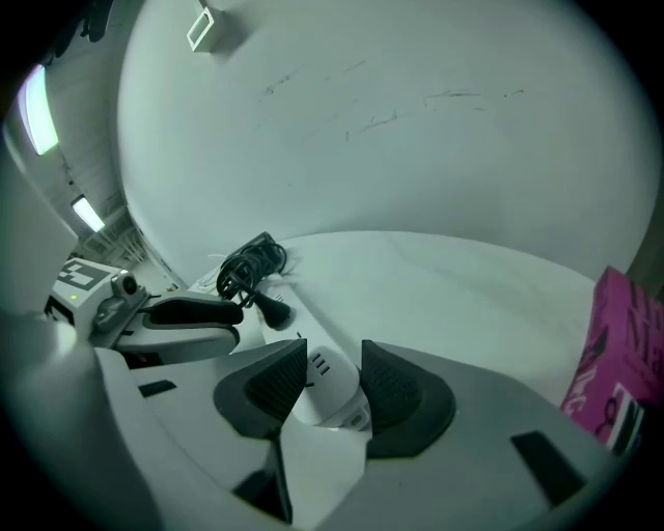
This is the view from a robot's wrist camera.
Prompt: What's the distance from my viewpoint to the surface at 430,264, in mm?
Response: about 165 millimeters

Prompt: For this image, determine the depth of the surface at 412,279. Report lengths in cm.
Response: about 16.1 centimeters

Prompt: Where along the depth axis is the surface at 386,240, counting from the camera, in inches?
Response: about 9.4 inches

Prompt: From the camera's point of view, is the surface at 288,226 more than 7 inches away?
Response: yes

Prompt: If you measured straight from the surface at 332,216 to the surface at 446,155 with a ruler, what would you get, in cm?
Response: about 24.2 centimeters

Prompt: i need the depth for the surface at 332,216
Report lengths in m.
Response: about 0.334 meters

